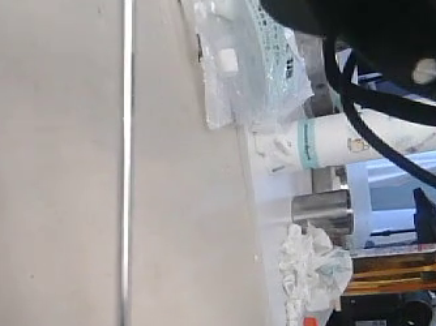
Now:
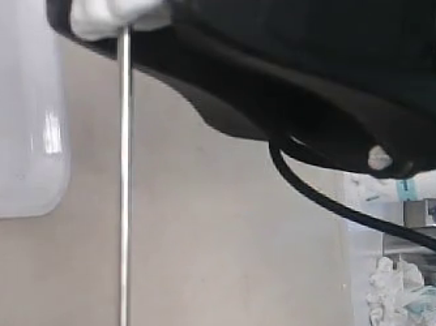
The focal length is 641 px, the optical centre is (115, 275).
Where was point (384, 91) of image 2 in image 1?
moved
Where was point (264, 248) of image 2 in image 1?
[172, 233]
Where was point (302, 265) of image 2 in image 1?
[212, 244]
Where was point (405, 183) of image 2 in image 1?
[307, 152]
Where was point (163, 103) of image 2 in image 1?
[51, 99]
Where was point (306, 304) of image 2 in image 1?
[218, 282]
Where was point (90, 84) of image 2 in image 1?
out of view
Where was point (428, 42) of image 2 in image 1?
moved
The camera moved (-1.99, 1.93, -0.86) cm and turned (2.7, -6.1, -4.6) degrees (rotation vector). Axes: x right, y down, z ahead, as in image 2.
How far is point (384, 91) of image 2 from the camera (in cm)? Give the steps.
Match in image 1: it moved, so can't triangulate
Depth ≈ 12.6 cm
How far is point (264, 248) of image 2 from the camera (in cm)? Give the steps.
Match in image 1: (172, 233)
Lens distortion: small
Without the rotation = (172, 233) rotated by (-2.7, 6.1, 4.6) degrees = (244, 270)
Disparity in y = 270 − 248 = 22 px
Pixels from centre = 270 − 275 = -5 px
Depth = (focal length × move down − pixels from centre × move ahead) ÷ disparity = (641 × 1.93 − (-5) × (-0.86)) ÷ 22 = (1237.13 − 4.3) ÷ 22 = 1232.83 ÷ 22 = 56.0 cm
